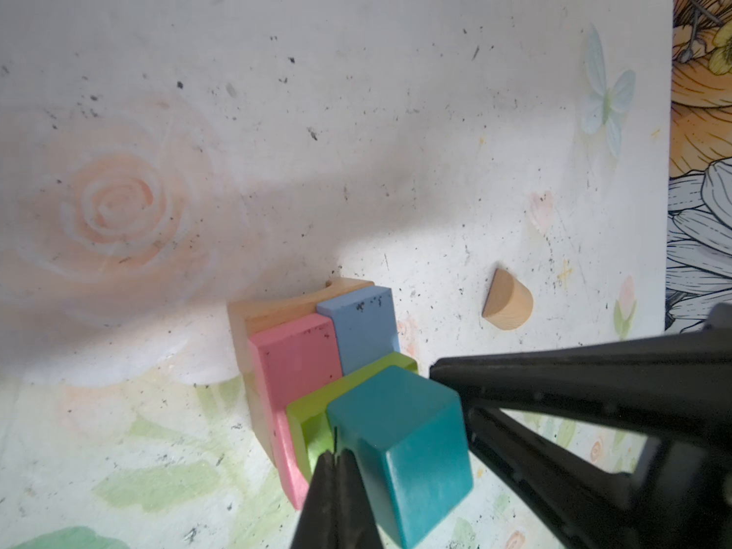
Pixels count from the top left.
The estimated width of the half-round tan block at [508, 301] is 3.4 cm.
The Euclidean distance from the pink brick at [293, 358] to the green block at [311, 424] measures 2.1 cm.
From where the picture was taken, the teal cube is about 8.4 cm away.
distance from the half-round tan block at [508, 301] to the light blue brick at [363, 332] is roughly 14.4 cm
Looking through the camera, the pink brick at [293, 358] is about 11.3 cm away.
